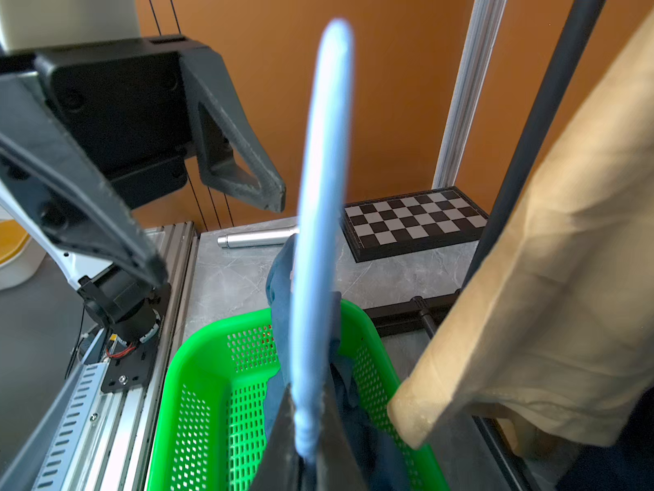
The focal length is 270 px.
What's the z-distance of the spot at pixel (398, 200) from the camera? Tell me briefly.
0.696 meters, roughly.

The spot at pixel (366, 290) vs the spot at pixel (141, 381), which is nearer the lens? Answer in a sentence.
The nearer one is the spot at pixel (141, 381).

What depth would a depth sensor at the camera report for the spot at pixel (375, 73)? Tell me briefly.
0.613 meters from the camera.

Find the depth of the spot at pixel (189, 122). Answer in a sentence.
It's about 0.143 meters away.

